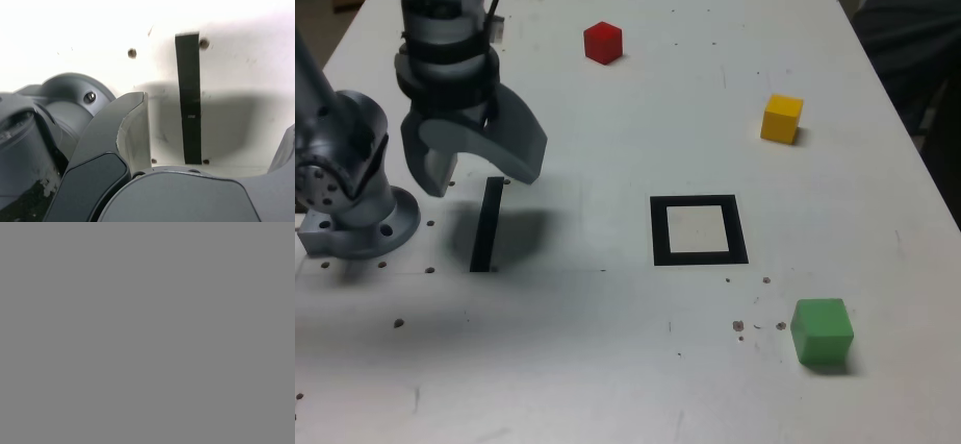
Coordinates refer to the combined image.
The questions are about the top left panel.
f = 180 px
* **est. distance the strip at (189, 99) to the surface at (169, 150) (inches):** 3
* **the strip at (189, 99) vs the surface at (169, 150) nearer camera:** strip at (189, 99)
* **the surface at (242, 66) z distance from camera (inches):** 6
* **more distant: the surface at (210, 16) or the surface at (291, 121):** surface at (291, 121)
